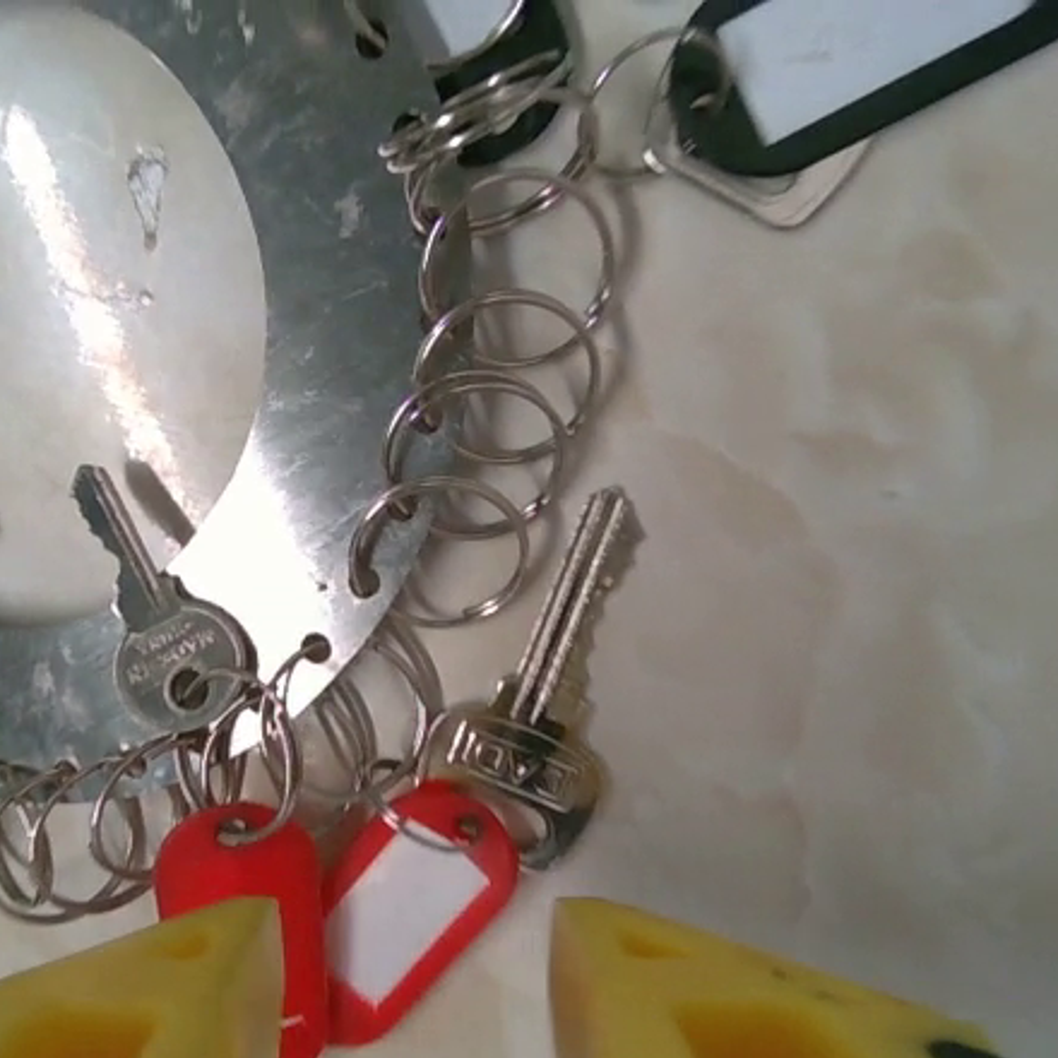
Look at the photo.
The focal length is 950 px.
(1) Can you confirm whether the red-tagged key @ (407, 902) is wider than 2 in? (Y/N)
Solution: N.
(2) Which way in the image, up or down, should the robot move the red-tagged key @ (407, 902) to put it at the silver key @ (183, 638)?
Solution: up
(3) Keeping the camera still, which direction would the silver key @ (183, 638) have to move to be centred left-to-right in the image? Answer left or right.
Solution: right
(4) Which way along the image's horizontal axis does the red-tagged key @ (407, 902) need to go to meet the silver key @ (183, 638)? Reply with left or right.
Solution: left
